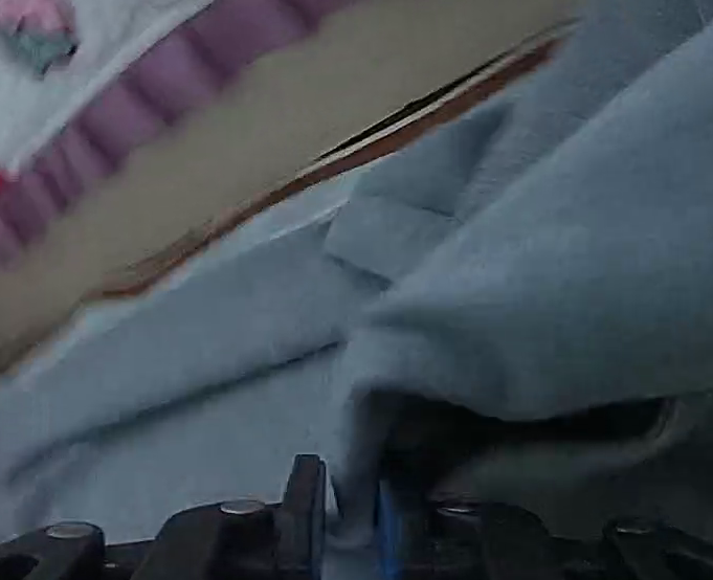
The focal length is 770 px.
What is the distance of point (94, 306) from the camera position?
0.60 m

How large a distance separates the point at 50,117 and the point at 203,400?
21.1cm

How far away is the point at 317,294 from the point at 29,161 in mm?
255

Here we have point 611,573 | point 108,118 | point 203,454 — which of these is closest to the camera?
point 611,573

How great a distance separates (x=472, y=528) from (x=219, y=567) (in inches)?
1.23

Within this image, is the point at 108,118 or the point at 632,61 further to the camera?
the point at 108,118

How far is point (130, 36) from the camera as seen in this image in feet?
1.36

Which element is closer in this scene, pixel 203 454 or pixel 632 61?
pixel 632 61

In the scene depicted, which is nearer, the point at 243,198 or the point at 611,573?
the point at 611,573

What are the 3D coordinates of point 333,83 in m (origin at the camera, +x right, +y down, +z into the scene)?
(-0.013, -0.116, 0.430)

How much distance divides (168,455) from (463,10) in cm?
27.9

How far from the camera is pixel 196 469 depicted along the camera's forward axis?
37.8 centimetres

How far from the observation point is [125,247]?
564 mm

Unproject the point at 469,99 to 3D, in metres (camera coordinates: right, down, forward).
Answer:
(0.061, -0.102, 0.409)

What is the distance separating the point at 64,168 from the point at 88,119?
0.05 meters

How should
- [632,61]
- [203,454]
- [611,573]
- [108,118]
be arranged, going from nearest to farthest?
[611,573]
[632,61]
[203,454]
[108,118]

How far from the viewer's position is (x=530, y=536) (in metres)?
0.09

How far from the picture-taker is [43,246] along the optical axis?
572 mm

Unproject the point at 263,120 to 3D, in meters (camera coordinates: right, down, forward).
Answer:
(-0.055, -0.100, 0.457)

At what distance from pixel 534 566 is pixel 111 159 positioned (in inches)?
18.28

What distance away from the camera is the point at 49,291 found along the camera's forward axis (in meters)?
0.62

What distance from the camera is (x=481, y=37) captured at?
39.4 centimetres

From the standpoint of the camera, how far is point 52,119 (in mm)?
469
